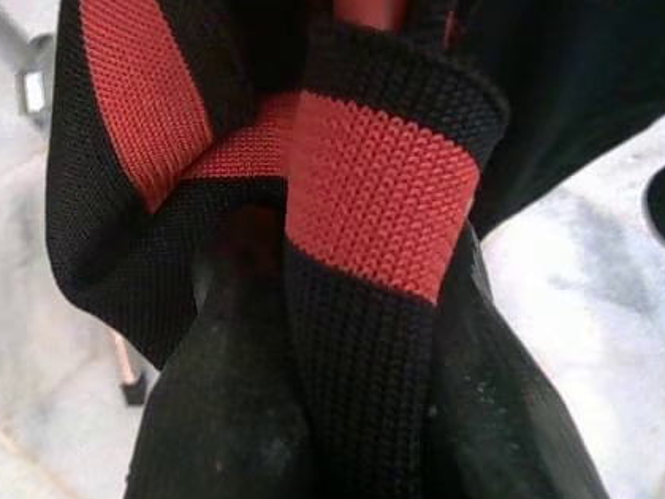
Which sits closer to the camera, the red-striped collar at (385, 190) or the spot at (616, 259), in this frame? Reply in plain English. Looks like the red-striped collar at (385, 190).
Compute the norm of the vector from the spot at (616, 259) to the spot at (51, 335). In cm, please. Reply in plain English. They're about 66.1 centimetres apart.
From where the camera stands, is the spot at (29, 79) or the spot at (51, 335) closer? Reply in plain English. That's the spot at (29, 79).
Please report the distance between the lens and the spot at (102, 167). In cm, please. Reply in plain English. I'd estimate 9.0 centimetres.
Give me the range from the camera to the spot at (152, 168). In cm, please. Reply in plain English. About 9.2 centimetres from the camera.
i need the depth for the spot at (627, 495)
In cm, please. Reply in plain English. Around 66.5 centimetres.
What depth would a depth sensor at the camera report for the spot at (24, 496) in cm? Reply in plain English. It's roughly 67.0 centimetres from the lens.
